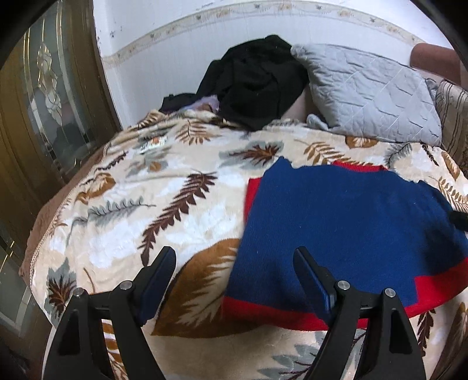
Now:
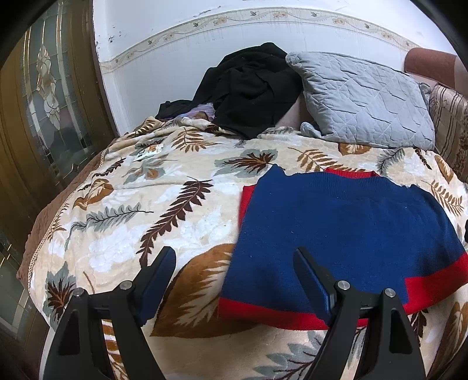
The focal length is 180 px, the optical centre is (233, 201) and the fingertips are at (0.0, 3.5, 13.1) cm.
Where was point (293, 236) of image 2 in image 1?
[300, 231]
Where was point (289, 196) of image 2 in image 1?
[296, 189]
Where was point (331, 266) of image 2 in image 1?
[340, 262]
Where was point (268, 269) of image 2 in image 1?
[273, 267]
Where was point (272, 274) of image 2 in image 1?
[277, 272]
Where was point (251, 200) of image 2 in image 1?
[257, 193]
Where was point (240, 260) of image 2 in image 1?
[245, 256]
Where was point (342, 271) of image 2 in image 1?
[350, 269]
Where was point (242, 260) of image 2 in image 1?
[247, 256]
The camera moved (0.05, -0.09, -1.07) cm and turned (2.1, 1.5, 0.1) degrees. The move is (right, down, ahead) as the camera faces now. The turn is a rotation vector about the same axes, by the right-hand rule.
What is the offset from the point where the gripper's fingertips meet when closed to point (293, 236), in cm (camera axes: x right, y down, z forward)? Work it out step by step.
Match in image 1: (300, 231)
Lens distortion: small
Without the rotation = (300, 231) rotated by (-2.1, -1.5, -0.1) degrees = (295, 237)
Shift in x = 295 - 293 = 2 px, too small to triangulate
Depth ≈ 19.5 cm
Right of the camera ≈ 6.9 cm
Down from the camera ≈ 4.1 cm
From the fingertips = (right, down, depth) - fingertips = (6.9, 4.1, 19.5) - (0.0, 3.5, 13.1) = (6.9, 0.6, 6.4) cm
Between the fingers? no
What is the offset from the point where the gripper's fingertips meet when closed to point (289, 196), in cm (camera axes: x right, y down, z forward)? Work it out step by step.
Match in image 1: (296, 189)
Lens distortion: small
Without the rotation = (296, 189) rotated by (-2.1, -1.5, -0.1) degrees = (291, 196)
Shift in x = 291 - 289 = 2 px, too small to triangulate
Depth ≈ 25.5 cm
Right of the camera ≈ 8.2 cm
Down from the camera ≈ -0.7 cm
From the fingertips = (right, down, depth) - fingertips = (8.2, -0.7, 25.5) - (0.0, 3.5, 13.1) = (8.2, -4.2, 12.4) cm
Between the fingers? no
